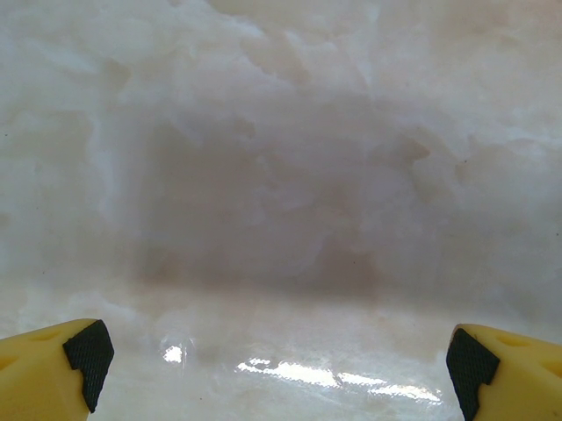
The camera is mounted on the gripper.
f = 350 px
[request] quick q: pixel (68,407) farther from cam than pixel (248,236)?
[reply] No.
[request] Please determine how far apart pixel (25,134) and pixel (532,137) are. Measure in mm.
[reply] 203
[request] Is it pixel (90,356) or pixel (25,134) that's farther from the camera?
[reply] pixel (25,134)
[request] Tell me the distance between the camera and pixel (532,137). Measure in mm.
[reply] 135
